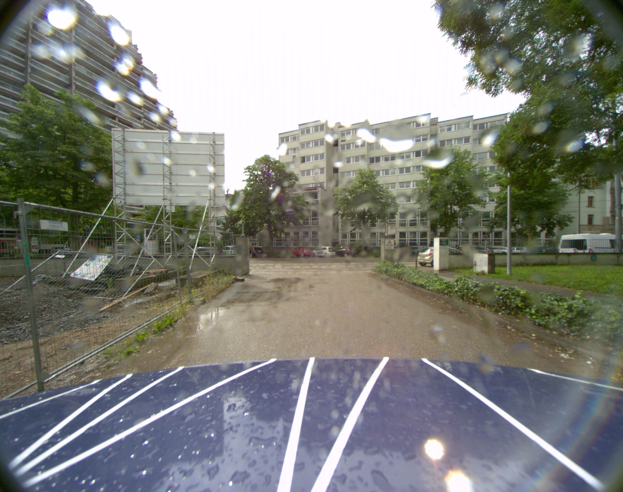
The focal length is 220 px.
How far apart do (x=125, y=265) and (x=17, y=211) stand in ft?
105

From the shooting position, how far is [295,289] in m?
8.15

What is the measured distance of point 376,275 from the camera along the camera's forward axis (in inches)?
396

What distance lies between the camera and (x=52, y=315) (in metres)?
4.74

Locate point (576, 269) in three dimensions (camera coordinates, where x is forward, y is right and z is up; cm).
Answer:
(1093, 1315, -105)

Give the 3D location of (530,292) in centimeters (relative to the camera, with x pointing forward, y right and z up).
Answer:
(647, 643, -129)

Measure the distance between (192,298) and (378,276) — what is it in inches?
289

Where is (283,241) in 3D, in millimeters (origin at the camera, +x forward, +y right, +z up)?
(41363, -5442, 1380)

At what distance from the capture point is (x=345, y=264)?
18.5 m

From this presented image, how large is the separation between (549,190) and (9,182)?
24.0m

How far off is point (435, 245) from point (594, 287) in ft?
18.9

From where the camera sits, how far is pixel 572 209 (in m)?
42.0

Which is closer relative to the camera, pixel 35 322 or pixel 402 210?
pixel 35 322

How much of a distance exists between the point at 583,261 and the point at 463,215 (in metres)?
23.0

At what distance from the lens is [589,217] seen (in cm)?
4221

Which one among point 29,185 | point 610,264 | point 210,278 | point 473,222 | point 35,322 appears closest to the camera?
point 35,322

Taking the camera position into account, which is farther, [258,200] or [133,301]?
[258,200]

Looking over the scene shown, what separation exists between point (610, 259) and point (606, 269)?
3.31 meters

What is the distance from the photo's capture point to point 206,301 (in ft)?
19.4

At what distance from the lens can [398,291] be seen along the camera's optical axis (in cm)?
711

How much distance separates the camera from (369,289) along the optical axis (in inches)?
300

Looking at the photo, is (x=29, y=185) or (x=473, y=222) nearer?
(x=29, y=185)

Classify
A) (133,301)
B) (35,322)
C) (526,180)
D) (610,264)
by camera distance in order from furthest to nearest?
1. (610,264)
2. (133,301)
3. (526,180)
4. (35,322)
